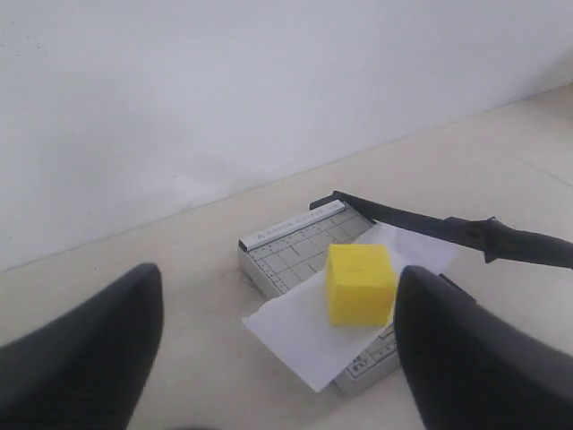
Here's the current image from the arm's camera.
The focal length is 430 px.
Along the direction of approach, how far does the paper @ column 291, row 324 lie ahead of the tips?
(A) 27.7cm (B) 57.3cm
Answer:
(A) 27.7cm
Before grasping the paper @ column 291, row 324, what lateral and vertical alignment move is needed?
(A) right 1.6cm; down 21.8cm (B) right 1.6cm; up 21.8cm
Answer:
(A) right 1.6cm; down 21.8cm
Relative to my gripper, is the cube @ column 361, row 282 on the left or the right?
(A) right (B) left
Answer:
(A) right
How far does the hand have to reach forward to get level with the cube @ column 361, row 282?
(A) 2.8cm (B) 6.0cm (C) 12.6cm (D) 26.6cm
Answer:
(D) 26.6cm
